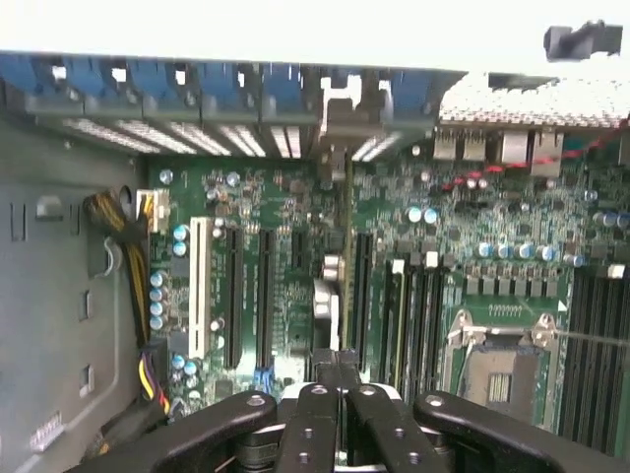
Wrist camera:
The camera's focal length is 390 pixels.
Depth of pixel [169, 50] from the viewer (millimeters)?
Roughly 92 millimeters
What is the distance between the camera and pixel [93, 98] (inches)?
Roughly 5.1 inches
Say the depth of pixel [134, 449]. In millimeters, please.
Roughly 80 millimeters
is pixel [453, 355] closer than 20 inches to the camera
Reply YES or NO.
YES
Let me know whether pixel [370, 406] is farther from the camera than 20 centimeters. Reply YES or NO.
NO
